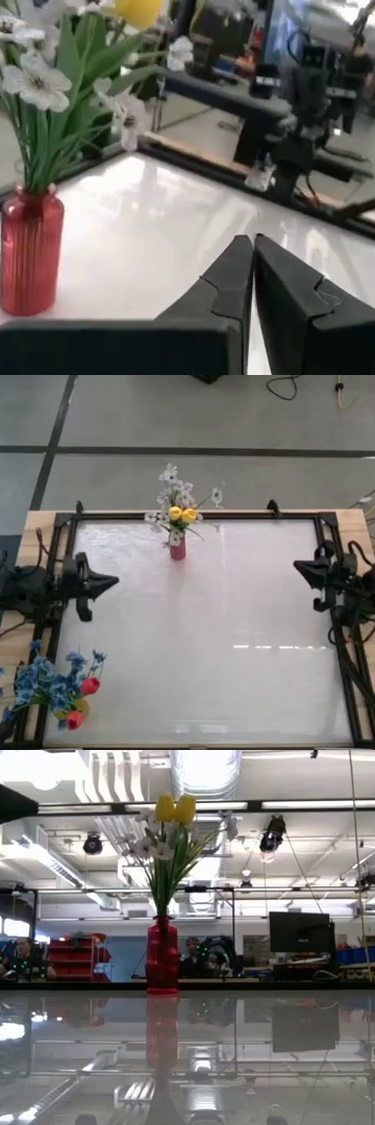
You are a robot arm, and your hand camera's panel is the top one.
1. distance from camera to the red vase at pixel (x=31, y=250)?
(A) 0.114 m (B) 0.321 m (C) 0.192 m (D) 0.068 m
(B) 0.321 m
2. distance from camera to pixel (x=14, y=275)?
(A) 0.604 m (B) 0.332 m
(B) 0.332 m
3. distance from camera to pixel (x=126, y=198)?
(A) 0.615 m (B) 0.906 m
(A) 0.615 m
